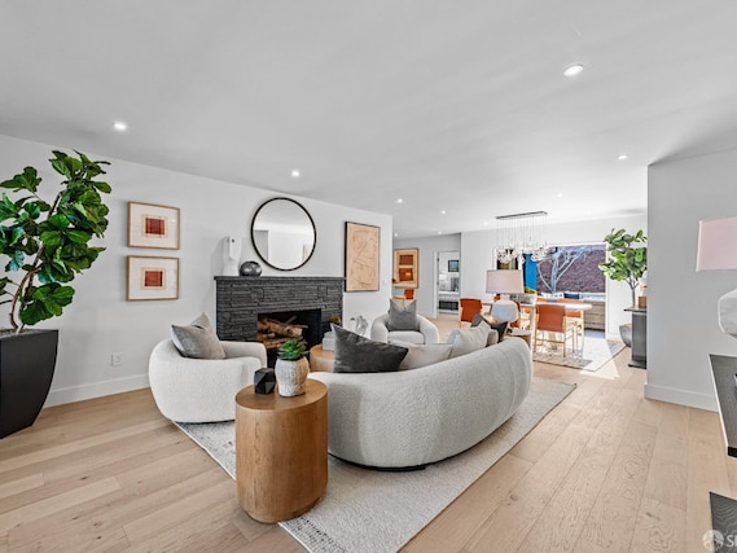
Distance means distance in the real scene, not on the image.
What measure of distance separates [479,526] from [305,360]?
1.18 m

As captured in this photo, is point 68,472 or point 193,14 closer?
point 193,14

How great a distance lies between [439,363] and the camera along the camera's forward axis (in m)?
2.29

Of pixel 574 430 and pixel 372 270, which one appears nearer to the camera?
pixel 574 430

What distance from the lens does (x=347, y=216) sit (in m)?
5.84

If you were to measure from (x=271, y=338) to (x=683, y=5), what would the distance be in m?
4.70

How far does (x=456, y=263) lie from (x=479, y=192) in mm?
5371

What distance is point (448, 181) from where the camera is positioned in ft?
14.0

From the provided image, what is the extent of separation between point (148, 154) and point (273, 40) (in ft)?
7.66

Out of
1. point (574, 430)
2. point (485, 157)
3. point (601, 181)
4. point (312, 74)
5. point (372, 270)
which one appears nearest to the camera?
point (312, 74)

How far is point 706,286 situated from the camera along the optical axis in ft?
10.3

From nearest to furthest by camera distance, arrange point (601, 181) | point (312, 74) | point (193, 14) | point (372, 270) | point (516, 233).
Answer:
1. point (193, 14)
2. point (312, 74)
3. point (601, 181)
4. point (372, 270)
5. point (516, 233)

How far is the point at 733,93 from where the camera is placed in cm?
214

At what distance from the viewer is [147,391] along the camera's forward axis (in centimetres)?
362

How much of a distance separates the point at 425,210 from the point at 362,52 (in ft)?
14.5

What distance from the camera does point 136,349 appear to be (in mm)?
3691

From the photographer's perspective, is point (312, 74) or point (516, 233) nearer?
point (312, 74)

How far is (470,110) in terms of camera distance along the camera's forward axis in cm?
243

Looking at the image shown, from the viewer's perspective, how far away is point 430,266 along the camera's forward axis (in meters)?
9.87

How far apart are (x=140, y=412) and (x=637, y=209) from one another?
24.5 feet

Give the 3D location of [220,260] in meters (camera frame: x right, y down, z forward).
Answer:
(-1.82, -0.19, 4.30)

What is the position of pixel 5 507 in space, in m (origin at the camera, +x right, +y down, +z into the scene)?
(-1.88, 1.20, 1.83)

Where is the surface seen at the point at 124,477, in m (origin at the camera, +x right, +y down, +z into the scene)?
(-1.45, 1.20, 2.09)
